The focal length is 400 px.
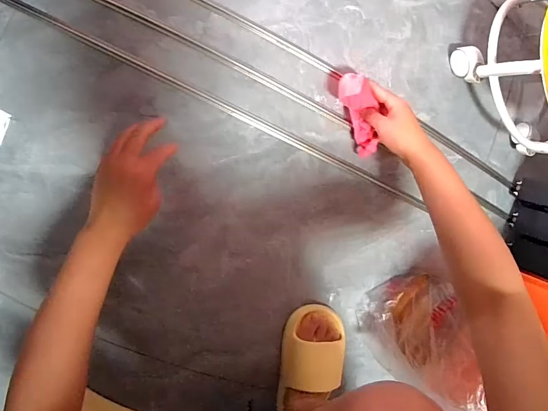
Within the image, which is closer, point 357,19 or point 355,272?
point 357,19

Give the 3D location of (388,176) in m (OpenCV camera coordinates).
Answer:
(0.181, -0.043, 0.606)

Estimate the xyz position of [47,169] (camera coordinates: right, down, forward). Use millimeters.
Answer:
(-311, -41, 479)

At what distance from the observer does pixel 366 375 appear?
69.1 centimetres

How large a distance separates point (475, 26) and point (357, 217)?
15.86 inches

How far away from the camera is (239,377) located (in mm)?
614

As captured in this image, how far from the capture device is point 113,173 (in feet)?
1.270

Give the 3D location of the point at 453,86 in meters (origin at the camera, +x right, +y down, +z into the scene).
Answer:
(0.307, -0.197, 0.606)

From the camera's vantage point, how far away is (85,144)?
484mm

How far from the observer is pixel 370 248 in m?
0.630

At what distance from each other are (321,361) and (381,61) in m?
0.472

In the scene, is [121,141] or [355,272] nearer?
[121,141]

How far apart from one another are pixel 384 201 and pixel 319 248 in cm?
12.7

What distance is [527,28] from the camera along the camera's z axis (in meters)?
0.619

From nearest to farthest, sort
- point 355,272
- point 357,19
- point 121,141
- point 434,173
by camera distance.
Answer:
point 121,141 → point 434,173 → point 357,19 → point 355,272

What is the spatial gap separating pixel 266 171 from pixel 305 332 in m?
0.257

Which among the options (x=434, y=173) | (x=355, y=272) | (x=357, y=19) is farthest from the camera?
(x=355, y=272)

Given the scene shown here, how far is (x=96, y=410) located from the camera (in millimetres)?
502

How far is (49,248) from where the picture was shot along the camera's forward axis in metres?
0.515

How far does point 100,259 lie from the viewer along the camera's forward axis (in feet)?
1.177

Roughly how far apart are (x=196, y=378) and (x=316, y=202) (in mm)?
347

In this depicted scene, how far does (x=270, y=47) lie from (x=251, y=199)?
215 mm
